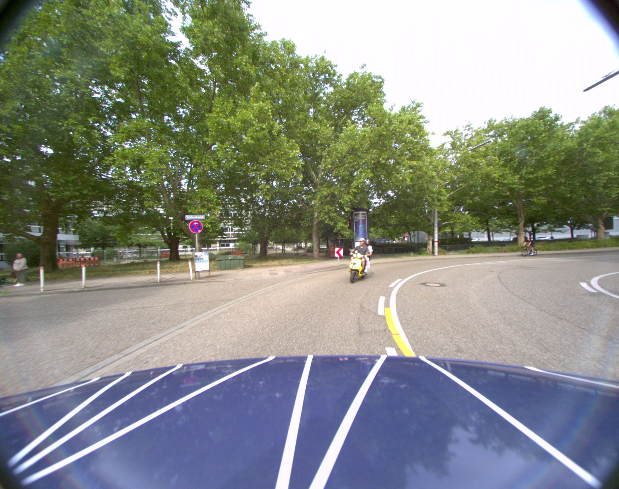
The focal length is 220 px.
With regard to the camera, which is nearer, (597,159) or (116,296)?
(116,296)

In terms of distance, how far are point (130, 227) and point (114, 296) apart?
25.5m

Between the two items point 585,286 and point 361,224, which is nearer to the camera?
point 585,286

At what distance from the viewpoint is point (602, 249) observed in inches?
926

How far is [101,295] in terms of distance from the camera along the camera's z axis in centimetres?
833

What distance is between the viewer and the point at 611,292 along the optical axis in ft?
20.9

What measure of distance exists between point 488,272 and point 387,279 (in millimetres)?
5431

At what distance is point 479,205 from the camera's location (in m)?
29.4

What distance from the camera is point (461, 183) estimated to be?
23.8 m

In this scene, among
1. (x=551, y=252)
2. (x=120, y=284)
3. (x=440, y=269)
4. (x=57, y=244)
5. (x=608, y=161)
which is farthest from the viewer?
(x=551, y=252)

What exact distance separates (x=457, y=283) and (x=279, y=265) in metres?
10.3

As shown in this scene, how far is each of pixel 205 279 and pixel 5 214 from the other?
23.9m

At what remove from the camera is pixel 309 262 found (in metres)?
17.4

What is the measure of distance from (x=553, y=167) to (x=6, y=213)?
166 ft

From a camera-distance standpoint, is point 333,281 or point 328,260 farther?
point 328,260

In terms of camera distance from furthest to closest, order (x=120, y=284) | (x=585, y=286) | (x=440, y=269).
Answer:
(x=440, y=269)
(x=120, y=284)
(x=585, y=286)

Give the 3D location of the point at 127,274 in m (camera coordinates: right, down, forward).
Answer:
(-11.07, 1.69, 13.12)

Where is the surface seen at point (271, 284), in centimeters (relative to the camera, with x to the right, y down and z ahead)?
(-159, 154, 892)

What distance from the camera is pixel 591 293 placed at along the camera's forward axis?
6306 mm

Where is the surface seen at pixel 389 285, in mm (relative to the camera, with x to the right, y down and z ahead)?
(2938, 1453, 8114)

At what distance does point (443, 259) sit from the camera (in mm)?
18216

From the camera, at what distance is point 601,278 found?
836 centimetres

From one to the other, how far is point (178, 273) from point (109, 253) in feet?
162
